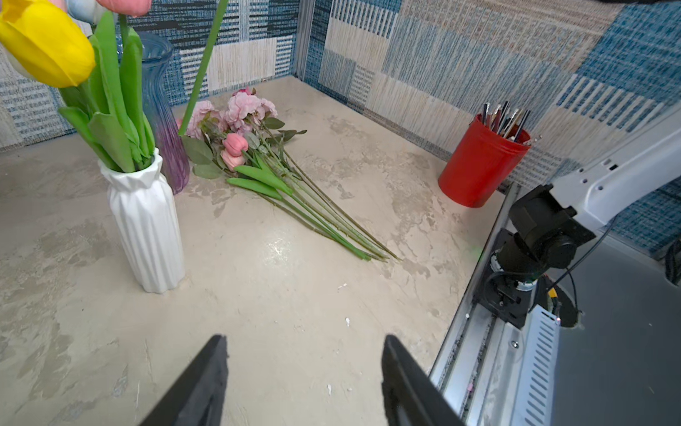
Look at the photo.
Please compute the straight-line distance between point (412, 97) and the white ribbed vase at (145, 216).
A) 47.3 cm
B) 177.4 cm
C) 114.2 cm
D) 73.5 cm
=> D)
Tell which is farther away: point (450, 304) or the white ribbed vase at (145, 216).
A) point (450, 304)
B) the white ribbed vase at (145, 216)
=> A)
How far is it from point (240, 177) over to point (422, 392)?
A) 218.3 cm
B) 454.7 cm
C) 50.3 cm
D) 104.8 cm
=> C)
